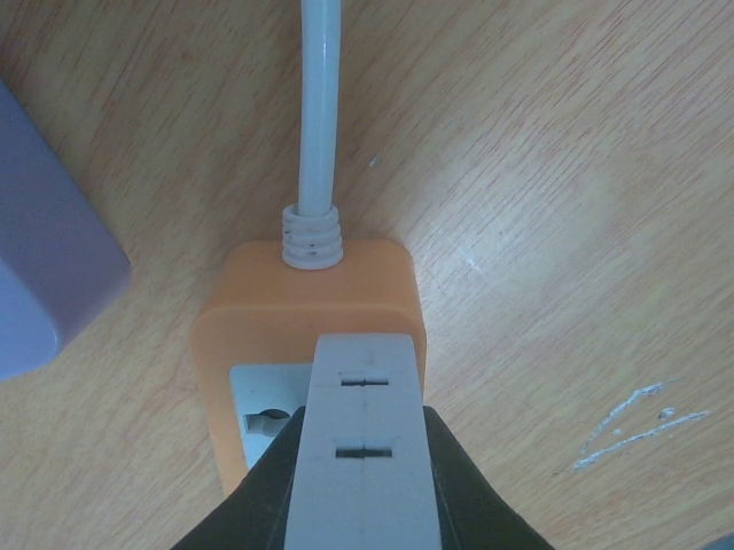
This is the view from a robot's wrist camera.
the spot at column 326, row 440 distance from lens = 6.5 cm
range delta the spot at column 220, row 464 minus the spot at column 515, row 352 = -2.3 cm
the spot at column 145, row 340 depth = 12.8 cm
